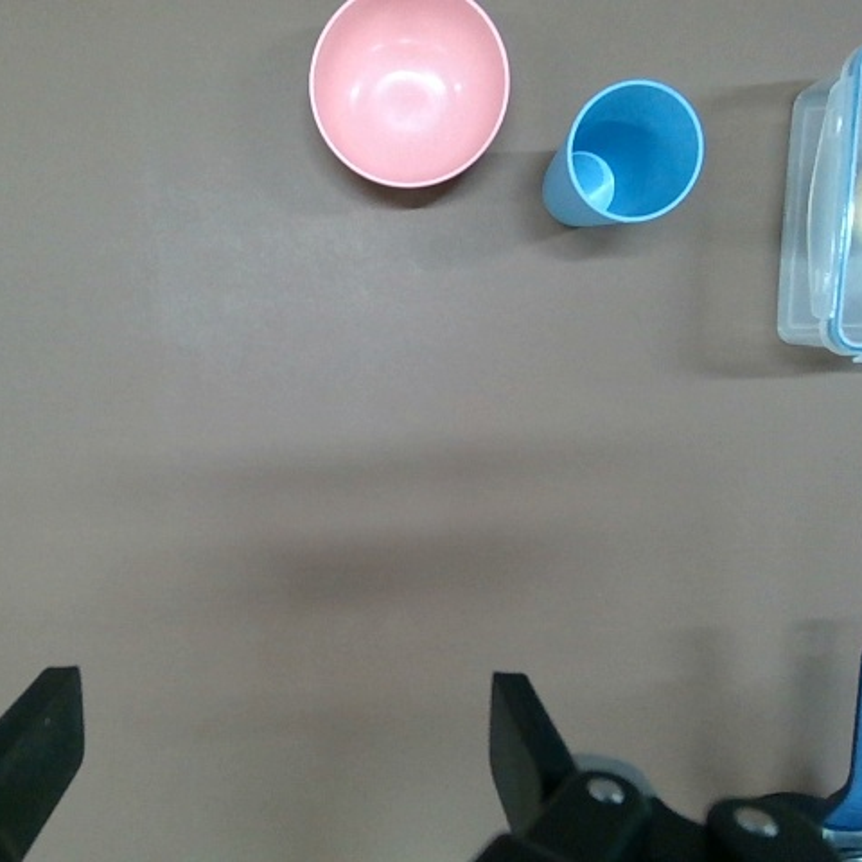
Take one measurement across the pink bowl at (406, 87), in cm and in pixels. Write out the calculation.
True span ≈ 13.6 cm
Edges: (309, 94), (509, 94)
Span in pixels = 509 - 309 = 200 px
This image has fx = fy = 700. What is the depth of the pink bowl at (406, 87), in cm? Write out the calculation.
Depth = focal length · true span / span in pixels = 700 · 13.6 / 200 = 47.6 cm
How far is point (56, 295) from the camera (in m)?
0.542
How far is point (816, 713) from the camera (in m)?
0.578
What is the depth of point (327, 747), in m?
0.588
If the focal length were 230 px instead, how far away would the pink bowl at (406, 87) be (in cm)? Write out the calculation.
Depth = focal length · true span / span in pixels = 230 · 13.6 / 200 = 15.6 cm
